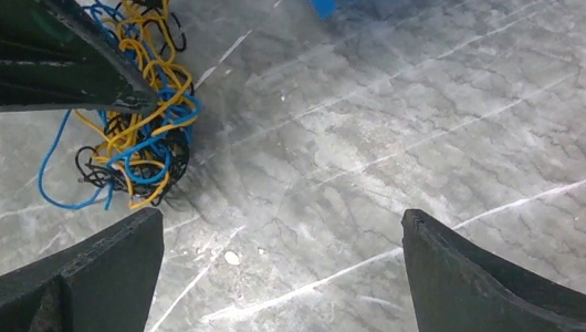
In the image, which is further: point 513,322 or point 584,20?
point 584,20

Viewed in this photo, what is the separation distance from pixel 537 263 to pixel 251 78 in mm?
157

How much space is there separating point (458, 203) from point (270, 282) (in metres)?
0.091

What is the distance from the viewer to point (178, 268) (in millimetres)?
240

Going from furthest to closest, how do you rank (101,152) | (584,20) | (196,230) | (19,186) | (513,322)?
(19,186)
(101,152)
(196,230)
(584,20)
(513,322)

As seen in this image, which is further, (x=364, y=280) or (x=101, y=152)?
(x=101, y=152)

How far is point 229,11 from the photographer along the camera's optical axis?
0.861ft

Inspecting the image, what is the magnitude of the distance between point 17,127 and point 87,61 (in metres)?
0.144

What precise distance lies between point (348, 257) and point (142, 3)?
0.586 ft

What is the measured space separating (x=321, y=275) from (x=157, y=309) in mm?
86

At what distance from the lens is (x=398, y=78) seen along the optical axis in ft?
0.728

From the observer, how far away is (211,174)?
245 mm

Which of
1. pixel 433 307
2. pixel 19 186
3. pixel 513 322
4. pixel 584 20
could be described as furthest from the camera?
pixel 19 186

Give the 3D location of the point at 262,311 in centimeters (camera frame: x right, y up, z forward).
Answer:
(-1.4, -6.6, 22.1)

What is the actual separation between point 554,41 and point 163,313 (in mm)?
219

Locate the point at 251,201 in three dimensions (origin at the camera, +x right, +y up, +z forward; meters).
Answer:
(-0.020, -0.017, 0.234)

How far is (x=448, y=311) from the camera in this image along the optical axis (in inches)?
4.07

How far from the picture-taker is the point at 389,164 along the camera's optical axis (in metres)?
0.215

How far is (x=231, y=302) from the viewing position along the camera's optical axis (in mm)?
227

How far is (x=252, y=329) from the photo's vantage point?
8.68 inches

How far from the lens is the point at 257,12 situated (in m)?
0.256

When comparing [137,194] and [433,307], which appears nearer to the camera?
[433,307]

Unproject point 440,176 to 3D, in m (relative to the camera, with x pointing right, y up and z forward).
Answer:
(0.064, -0.004, 0.206)
